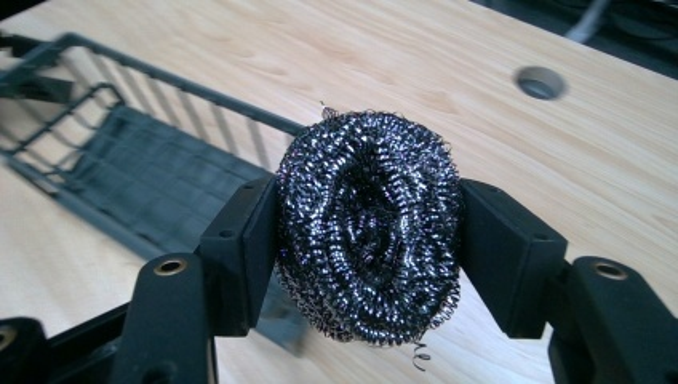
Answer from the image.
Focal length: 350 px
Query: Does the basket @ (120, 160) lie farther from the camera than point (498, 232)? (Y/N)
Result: Y
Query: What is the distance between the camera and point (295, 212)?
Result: It's 88 mm away.
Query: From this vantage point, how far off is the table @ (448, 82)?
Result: It's roughly 343 mm from the lens.
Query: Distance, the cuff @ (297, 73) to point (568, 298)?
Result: This image doesn't seem to have a cuff in it.
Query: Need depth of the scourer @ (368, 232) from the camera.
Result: Close to 88 mm.
